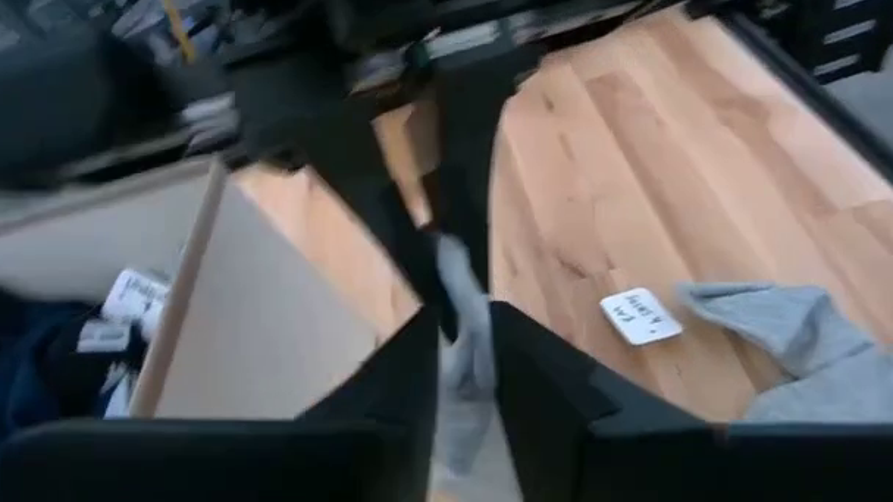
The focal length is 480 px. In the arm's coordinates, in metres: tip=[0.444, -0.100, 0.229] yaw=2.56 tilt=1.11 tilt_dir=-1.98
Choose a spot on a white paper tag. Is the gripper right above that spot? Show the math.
White paper tag: at (137, 297)
Where the gripper would land: below the image
Error right in the image ≈ -0.236 m
Error up in the image ≈ 0.117 m
Image right, in the arm's axes = (cos(yaw), sin(yaw)) = (cos(2.56), sin(2.56)) = (-0.836, 0.549)
Image up, in the arm's axes = (-sin(yaw), cos(yaw)) = (-0.549, -0.836)
Move = error right × image right + error up × image up = -0.236 × (-0.836, 0.549) + 0.117 × (-0.549, -0.836) = (0.133, -0.227) m
Target = tip + move = (0.444, -0.100) + (0.133, -0.227) = (0.577, -0.327) m
Length of the move = √(0.133² + (-0.227)²) = 0.263 m
Lined up (within 0.02 m)? 0.263 ≥ 0.02, so no
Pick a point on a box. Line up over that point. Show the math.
Box: at (268, 357)
Where the gripper would land: below the image
Error right in the image ≈ -0.126 m
Error up in the image ≈ 0.058 m
Image right, in the arm's axes = (cos(yaw), sin(yaw)) = (cos(2.56), sin(2.56)) = (-0.836, 0.549)
Image up, in the arm's axes = (-sin(yaw), cos(yaw)) = (-0.549, -0.836)
Move = error right × image right + error up × image up = -0.126 × (-0.836, 0.549) + 0.058 × (-0.549, -0.836) = (0.073, -0.118) m
Target = tip + move = (0.444, -0.100) + (0.073, -0.118) = (0.517, -0.218) m
Length of the move = √(0.073² + (-0.118)²) = 0.139 m
Lined up before the move (within 0.02 m)? 0.139 ≥ 0.02, so no
